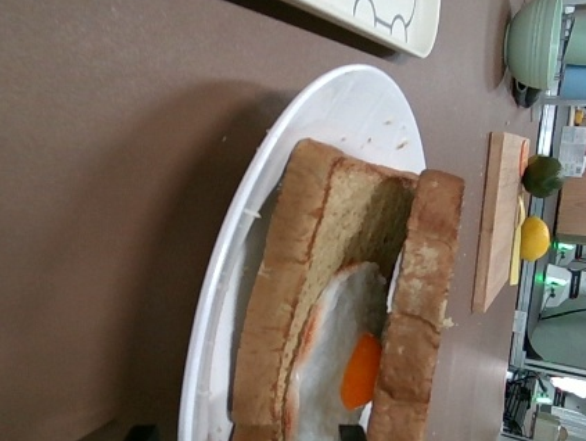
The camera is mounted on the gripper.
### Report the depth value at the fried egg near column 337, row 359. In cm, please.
about 20.5 cm

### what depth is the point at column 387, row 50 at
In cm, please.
about 32.7 cm

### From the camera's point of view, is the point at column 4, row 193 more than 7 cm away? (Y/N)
Y

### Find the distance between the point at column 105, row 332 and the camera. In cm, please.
about 14.9 cm

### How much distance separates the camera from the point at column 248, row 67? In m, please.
about 0.200 m

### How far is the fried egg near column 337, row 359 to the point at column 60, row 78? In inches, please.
about 5.4 in

